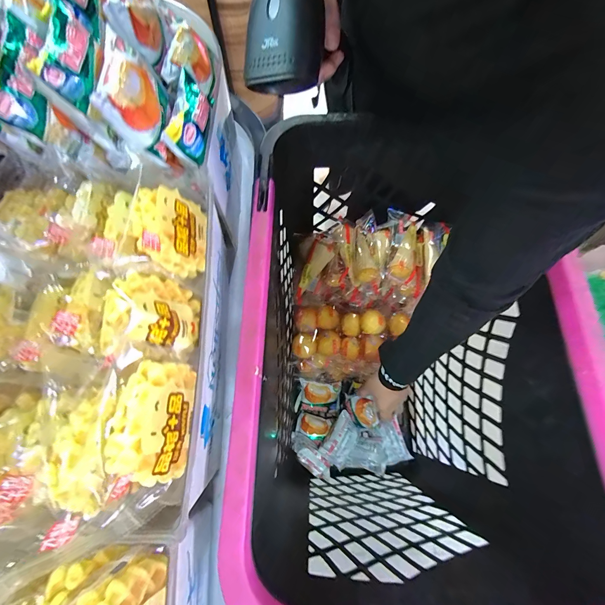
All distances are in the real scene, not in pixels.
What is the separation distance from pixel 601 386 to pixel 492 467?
0.659 feet

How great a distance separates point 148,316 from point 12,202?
17.7 centimetres

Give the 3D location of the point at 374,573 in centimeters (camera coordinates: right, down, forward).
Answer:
(7.4, 27.9, 30.2)

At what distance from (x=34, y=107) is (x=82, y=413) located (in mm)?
256

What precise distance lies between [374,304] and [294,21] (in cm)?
48.7

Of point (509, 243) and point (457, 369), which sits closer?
point (509, 243)

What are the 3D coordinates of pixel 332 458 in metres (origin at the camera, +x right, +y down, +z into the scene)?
(0.061, 0.318, 0.598)

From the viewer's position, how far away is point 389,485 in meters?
0.564

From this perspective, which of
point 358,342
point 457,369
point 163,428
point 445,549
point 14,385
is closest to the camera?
point 163,428

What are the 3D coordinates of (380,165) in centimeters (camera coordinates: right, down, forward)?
(12.3, -21.6, 46.2)

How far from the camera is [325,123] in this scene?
0.406 m

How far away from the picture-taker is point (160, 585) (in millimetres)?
190

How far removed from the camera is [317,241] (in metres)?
0.517

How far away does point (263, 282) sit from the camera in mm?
315

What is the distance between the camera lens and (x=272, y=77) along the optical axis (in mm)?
222

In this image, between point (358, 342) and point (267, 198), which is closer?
point (267, 198)

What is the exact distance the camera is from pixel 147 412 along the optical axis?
0.185 metres

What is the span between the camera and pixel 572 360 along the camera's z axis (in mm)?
315

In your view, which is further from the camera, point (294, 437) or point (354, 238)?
point (294, 437)

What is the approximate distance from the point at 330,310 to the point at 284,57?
1.366 feet

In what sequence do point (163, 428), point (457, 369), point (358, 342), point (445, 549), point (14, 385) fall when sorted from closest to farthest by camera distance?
point (163, 428), point (14, 385), point (445, 549), point (457, 369), point (358, 342)

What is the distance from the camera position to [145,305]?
0.224 meters

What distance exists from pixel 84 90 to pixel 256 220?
18.0cm
